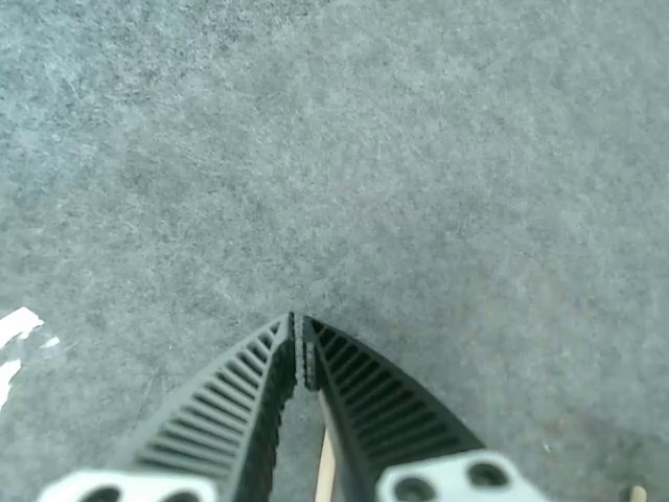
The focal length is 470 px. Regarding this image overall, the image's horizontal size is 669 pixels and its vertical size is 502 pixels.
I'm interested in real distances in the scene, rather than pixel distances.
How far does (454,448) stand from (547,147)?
17.2 cm

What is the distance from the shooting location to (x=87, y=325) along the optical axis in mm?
156

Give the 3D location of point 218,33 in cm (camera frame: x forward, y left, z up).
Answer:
(17.7, 4.2, 8.1)

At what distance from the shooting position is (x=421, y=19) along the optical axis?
20.2 cm

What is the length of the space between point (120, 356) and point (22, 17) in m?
0.119

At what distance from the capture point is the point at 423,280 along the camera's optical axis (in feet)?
0.627

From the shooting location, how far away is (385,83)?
19.4cm

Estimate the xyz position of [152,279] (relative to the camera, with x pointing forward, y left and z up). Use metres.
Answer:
(0.163, 0.062, -0.010)

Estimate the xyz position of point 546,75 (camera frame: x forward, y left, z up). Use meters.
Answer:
(0.217, -0.098, 0.081)

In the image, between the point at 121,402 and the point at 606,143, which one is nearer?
the point at 121,402

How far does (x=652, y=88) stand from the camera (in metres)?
0.235

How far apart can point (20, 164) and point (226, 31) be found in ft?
0.281

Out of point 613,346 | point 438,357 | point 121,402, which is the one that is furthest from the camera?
point 613,346

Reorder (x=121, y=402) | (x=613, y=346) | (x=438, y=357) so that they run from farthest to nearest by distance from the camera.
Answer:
(x=613, y=346) > (x=438, y=357) > (x=121, y=402)

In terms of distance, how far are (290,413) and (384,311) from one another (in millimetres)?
52

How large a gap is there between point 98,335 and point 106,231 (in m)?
0.035

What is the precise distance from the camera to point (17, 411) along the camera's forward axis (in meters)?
0.148

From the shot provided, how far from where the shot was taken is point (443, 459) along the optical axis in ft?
0.257

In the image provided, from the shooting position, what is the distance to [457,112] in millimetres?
203

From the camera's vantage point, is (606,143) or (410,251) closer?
(410,251)

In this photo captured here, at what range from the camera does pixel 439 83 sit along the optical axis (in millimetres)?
202

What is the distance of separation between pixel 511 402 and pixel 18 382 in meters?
0.182
